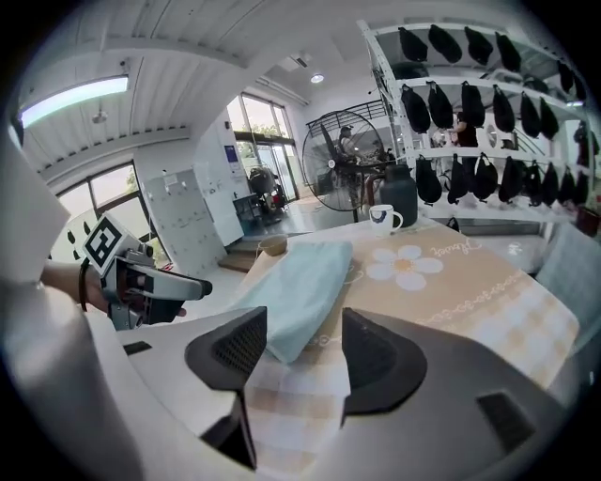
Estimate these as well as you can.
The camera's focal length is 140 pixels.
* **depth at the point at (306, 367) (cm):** 16
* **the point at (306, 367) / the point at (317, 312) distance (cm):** 9
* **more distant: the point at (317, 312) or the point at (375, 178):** point at (375, 178)
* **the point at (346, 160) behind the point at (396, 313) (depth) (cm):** 80
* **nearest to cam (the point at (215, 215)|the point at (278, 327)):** point at (278, 327)
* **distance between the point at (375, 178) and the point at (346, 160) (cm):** 68
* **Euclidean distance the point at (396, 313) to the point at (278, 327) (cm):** 19
